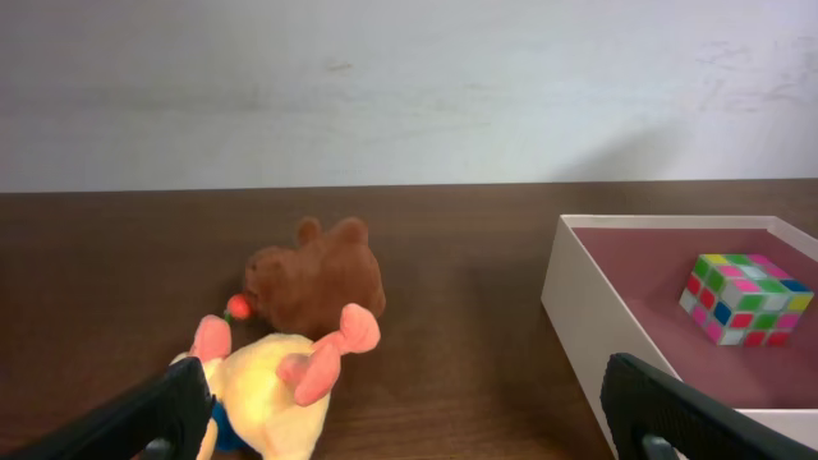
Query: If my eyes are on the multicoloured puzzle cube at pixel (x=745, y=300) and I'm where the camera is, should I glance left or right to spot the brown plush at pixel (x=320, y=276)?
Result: left
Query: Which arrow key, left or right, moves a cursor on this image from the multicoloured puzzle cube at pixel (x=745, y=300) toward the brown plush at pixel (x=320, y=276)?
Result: left
